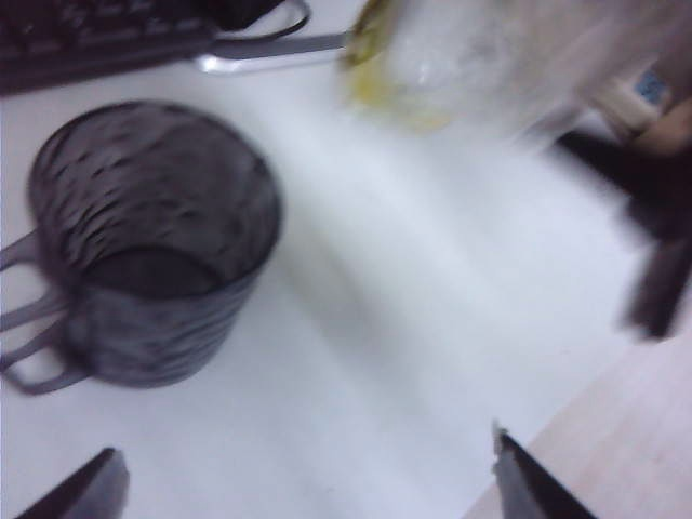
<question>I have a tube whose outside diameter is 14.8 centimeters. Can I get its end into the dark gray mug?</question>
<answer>Nope.</answer>
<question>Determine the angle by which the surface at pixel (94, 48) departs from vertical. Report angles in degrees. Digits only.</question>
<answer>50</answer>
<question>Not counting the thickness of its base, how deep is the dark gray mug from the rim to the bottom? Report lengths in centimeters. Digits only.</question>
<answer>9.1</answer>
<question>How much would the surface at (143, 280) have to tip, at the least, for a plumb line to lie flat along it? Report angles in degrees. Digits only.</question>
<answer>88</answer>
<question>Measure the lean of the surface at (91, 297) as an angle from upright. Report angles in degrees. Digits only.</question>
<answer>0</answer>
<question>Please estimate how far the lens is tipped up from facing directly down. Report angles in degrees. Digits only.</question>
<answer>37</answer>
